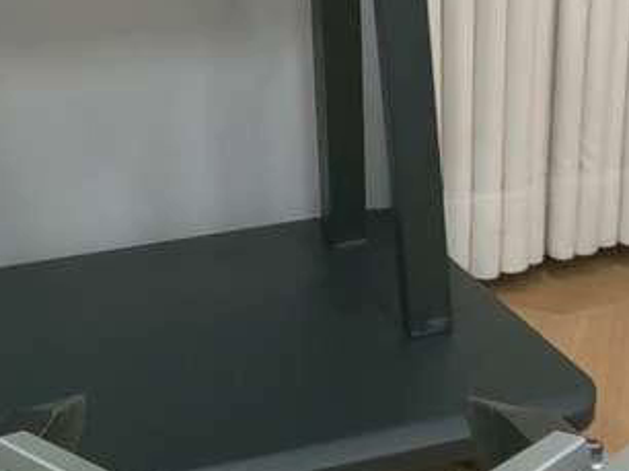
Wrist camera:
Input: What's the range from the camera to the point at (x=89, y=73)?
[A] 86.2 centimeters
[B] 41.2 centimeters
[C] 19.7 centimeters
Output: A
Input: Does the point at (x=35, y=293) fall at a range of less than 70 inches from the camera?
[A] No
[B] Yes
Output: B
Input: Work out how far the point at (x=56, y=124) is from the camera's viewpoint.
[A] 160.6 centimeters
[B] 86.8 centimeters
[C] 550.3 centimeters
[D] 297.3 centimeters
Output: B
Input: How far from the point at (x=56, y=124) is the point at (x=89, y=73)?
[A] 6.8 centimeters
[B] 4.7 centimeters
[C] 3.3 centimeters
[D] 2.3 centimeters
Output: A
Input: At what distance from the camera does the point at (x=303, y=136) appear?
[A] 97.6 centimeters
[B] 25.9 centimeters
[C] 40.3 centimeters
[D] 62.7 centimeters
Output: A
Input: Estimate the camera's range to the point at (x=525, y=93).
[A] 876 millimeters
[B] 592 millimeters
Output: A
